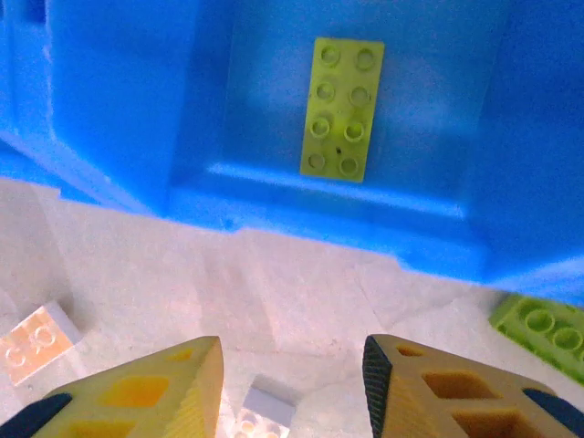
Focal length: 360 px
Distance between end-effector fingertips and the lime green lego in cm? 11.8cm
